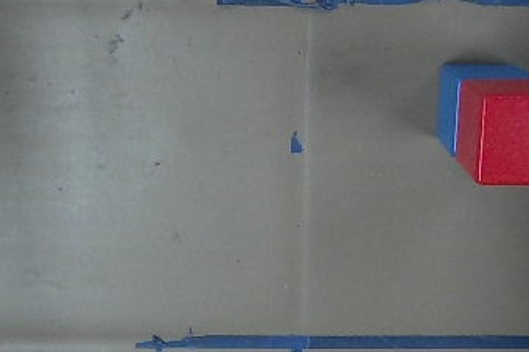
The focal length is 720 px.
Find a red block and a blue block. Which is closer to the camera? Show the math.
Red block: pixel (517, 123), depth ≈ 37.1 cm
Blue block: pixel (455, 73), depth ≈ 43.5 cm
Compare the depths: 37.1 < 43.5
Closer to the camera: red block
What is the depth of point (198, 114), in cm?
46.9
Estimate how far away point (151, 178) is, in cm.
47.9
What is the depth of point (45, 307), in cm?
50.0
